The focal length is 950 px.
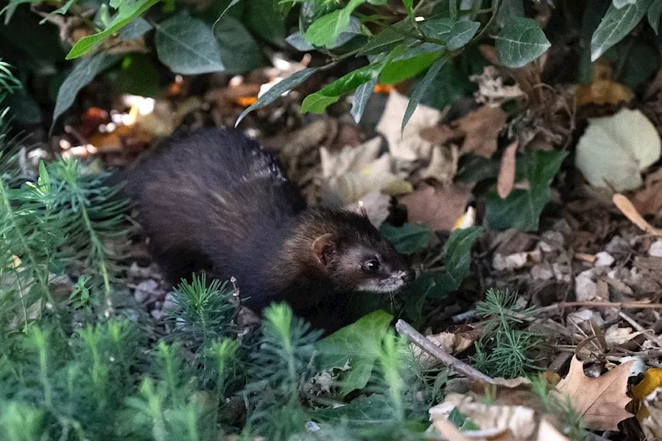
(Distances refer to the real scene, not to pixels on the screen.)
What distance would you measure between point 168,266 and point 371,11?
1.30 metres

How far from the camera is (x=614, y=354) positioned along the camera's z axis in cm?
292

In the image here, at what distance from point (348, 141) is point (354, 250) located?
2.94 ft

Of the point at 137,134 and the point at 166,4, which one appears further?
the point at 137,134

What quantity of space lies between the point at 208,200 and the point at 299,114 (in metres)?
0.86

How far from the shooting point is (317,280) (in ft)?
12.2

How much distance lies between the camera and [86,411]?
205 cm

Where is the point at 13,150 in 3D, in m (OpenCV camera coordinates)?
(-1.04, -0.23, 3.11)

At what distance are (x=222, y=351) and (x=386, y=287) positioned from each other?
1.23 m

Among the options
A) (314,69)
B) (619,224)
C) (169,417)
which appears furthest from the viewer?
(619,224)

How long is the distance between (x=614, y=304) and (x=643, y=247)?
47 cm

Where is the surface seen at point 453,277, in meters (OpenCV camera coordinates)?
(0.43, 0.20, 3.39)

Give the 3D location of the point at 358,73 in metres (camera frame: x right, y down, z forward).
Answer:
(0.08, -0.41, 2.69)

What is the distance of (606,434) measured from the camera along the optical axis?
254 cm

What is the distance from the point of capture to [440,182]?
156 inches

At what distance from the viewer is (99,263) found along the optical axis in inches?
107

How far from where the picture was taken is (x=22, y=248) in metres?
2.58

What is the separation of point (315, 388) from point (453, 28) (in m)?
1.16

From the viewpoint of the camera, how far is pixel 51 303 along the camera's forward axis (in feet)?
8.44

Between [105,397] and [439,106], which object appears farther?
[439,106]

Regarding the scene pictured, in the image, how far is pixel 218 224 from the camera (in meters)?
3.85

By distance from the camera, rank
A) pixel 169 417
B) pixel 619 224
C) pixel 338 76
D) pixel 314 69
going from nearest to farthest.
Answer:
pixel 169 417
pixel 314 69
pixel 619 224
pixel 338 76
